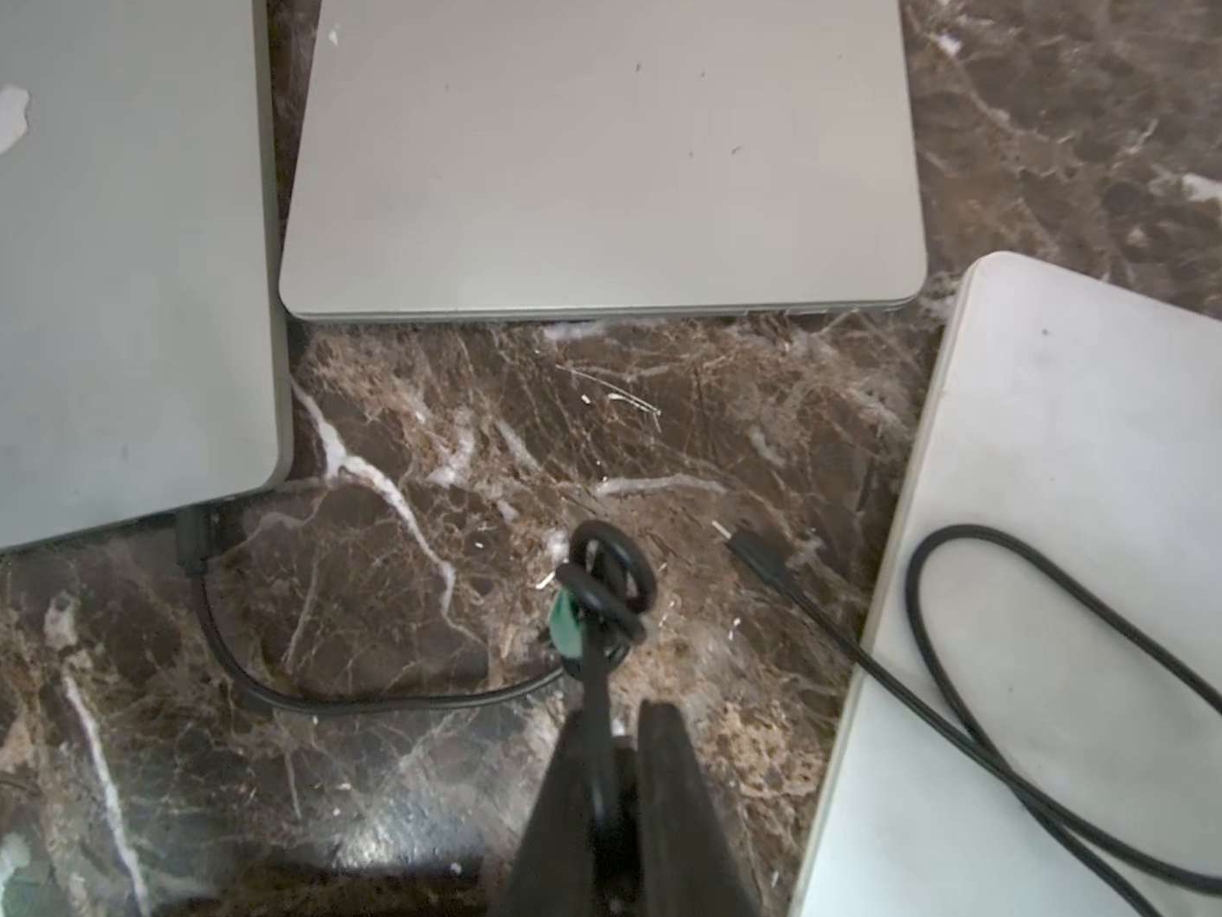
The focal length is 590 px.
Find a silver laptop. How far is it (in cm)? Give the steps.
Position in the image: (610, 112)
Endpoints: (307, 103), (908, 103)
Size in pixels = 908 - 307 = 601 px
True size ≈ 21.0 cm
Depth = focal length * true size / size in pixels = 590 * 21.0 / 601 = 20.6 cm
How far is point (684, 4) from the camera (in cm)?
20.8
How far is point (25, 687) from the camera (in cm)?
18.8
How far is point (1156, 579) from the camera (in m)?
0.156
